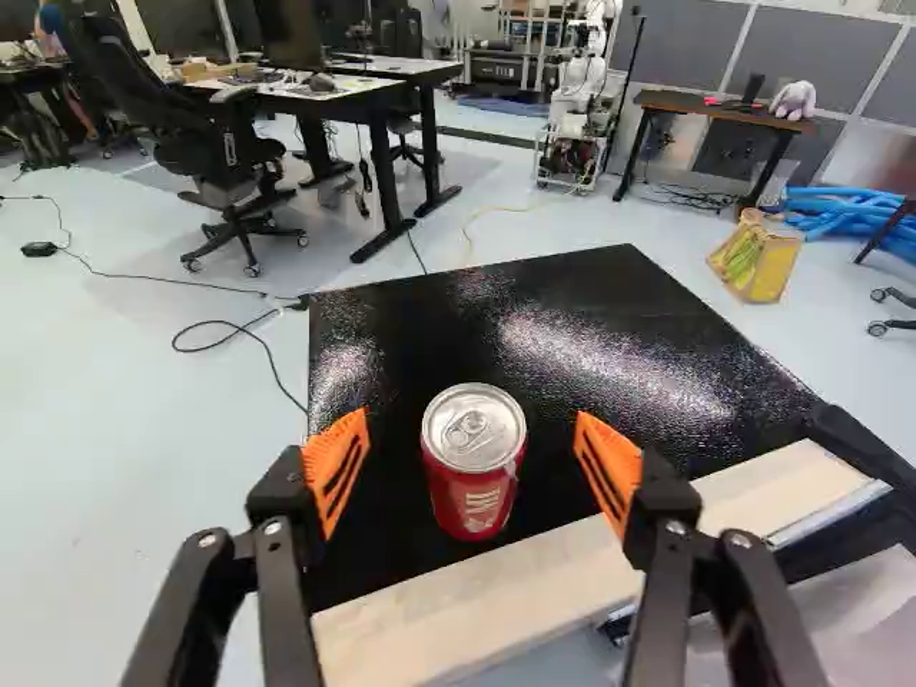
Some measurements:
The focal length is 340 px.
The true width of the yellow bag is 0.377 m.
